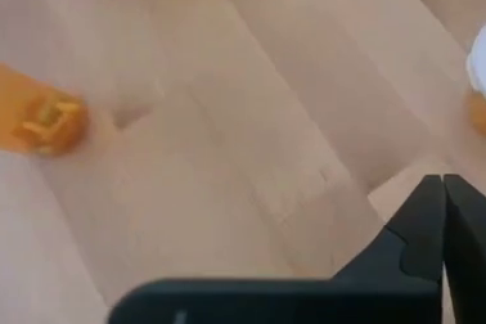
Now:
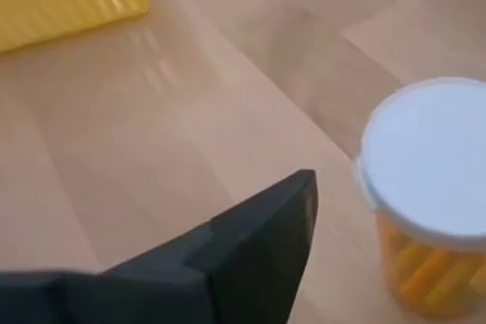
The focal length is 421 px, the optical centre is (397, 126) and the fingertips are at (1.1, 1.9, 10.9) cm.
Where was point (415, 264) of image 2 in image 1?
out of view
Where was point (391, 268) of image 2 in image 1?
[475, 113]
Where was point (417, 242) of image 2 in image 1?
out of view
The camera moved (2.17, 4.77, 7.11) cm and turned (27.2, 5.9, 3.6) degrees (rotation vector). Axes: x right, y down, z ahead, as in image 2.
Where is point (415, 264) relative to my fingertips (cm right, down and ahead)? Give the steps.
Match in image 1: out of view, so can't triangulate
Estimated depth: about 10.3 cm
Right of the camera = (x - centre x) * depth / focal length = (415 - 397) * 10.3 / 421 = 0.4 cm
Down from the camera = (y - centre y) * depth / focal length = (264 - 126) * 10.3 / 421 = 3.4 cm
Offset = (right, down, depth) - fingertips = (0.4, 3.4, 10.3) - (1.1, 1.9, 10.9) = (-0.7, 1.5, -0.6) cm
Between the fingers? maybe
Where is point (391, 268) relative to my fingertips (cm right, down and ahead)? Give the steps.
Match in image 1: (475, 113)
Lens distortion: small
Without the rotation = (475, 113) rotated by (-27.2, -5.9, -3.6) degrees = (441, 321)
Parallax in y = 321 - 268 = 53 px
Pixels from centre = 321 - 126 = 195 px
Depth = (focal length * move down - pixels from centre * move ahead) / parallax = (421 * 4.77 - 195 * 7.11) / 53 = (2008.17 - 1386.45) / 53 = 621.72 / 53 = 11.7 cm
Right of the camera = (x - centre x) * depth / focal length = (391 - 397) * 11.7 / 421 = -0.2 cm
Down from the camera = (y - centre y) * depth / focal length = (268 - 126) * 11.7 / 421 = 3.9 cm
Offset = (right, down, depth) - fingertips = (-0.2, 3.9, 11.7) - (1.1, 1.9, 10.9) = (-1.3, 2.0, 0.8) cm
Between the fingers? no
